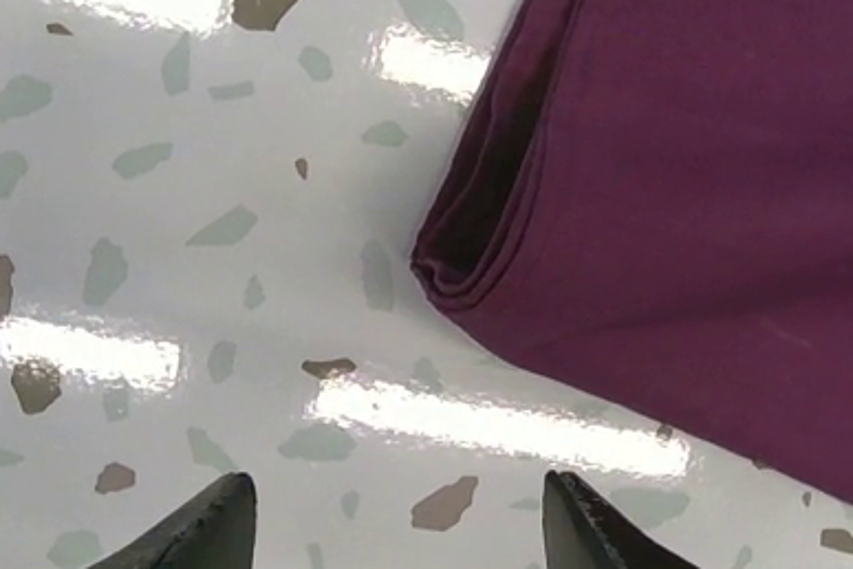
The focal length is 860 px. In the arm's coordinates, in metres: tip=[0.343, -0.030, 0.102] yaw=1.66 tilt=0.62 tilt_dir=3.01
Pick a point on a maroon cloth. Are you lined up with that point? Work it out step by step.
Maroon cloth: pixel (790, 190)
Where the gripper would land if lowered straight down: (363, 352)
Gap right in the image ≈ 0.120 m
Gap up in the image ≈ 0.043 m
Image right, in the arm's axes = (cos(yaw), sin(yaw)) = (cos(1.66), sin(1.66)) = (-0.089, 0.996)
Image up, in the arm's axes = (-sin(yaw), cos(yaw)) = (-0.996, -0.089)
Move = gap right × image right + gap up × image up = 0.120 × (-0.089, 0.996) + 0.043 × (-0.996, -0.089) = (-0.054, 0.116) m
Goal = tip + move = (0.343, -0.030) + (-0.054, 0.116) = (0.289, 0.086) m
Length of the move = √((-0.054)² + 0.116²) = 0.128 m
Lined up (within 0.02 m)? 0.128 ≥ 0.02, so no
